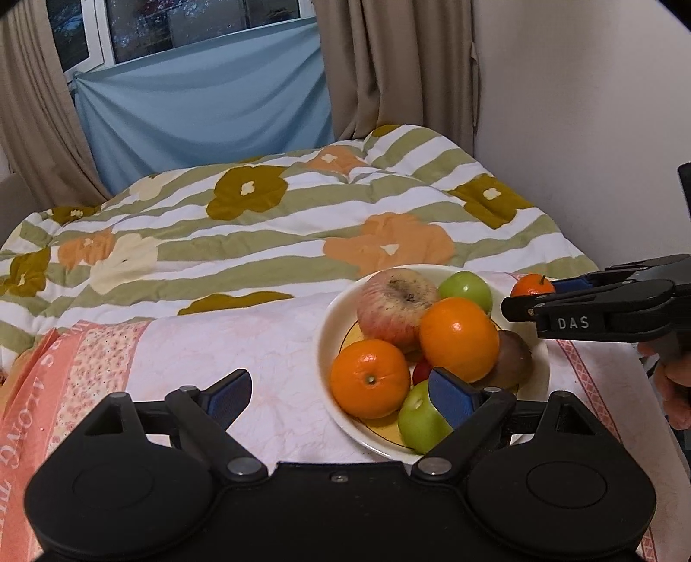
Seen from the camera, the flowered striped quilt near x=259, y=225 lies at a depth of 78 cm.
Seen from the camera, the large reddish apple near x=395, y=309 lies at a depth of 24 cm.
Seen from the camera, the brown fruit near x=514, y=359 lies at a depth of 22 cm.
Seen from the camera, the cream bowl near x=328, y=311 lies at a depth of 28 cm.
Seen from the camera, the wall near x=583, y=130 lies at a depth of 63 cm.
Seen from the camera, pixel x=109, y=164 lies at a depth of 116 cm.
The camera is separated from pixel x=496, y=400 by 9 cm.
